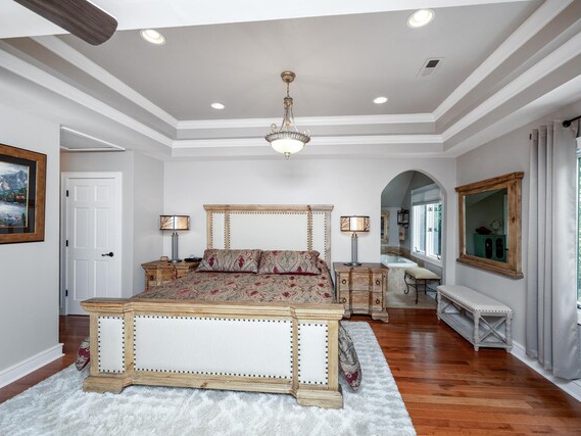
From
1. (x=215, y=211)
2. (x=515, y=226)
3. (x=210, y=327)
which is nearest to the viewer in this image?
(x=210, y=327)

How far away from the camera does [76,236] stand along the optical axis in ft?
12.5

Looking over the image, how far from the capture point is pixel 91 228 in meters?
3.79

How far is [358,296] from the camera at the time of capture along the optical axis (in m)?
3.69

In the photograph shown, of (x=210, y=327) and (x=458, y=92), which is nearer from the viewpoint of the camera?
(x=210, y=327)

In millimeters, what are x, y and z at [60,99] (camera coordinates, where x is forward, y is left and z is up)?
(2379, 2027, 1049)

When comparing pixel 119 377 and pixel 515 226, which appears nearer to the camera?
pixel 119 377

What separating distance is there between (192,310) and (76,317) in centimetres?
302

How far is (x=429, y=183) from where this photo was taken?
6.02 metres

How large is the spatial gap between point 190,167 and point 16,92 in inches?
93.8

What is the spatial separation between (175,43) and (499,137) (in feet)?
11.6

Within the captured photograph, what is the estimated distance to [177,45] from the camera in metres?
2.21

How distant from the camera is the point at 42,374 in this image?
2440 millimetres

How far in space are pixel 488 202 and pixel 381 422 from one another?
2.84 metres

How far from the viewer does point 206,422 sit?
5.86ft

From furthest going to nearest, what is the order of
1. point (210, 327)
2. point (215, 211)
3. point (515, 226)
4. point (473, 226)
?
point (215, 211)
point (473, 226)
point (515, 226)
point (210, 327)

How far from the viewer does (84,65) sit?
2465 millimetres

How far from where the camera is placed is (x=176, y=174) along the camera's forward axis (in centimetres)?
447

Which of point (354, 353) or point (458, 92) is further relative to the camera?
point (458, 92)

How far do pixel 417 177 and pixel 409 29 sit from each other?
536cm

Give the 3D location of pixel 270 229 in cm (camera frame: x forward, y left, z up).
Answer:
(425, 32, -18)

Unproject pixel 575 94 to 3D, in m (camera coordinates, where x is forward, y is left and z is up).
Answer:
(1.94, -2.20, 0.95)

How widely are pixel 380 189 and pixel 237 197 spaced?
91.7 inches
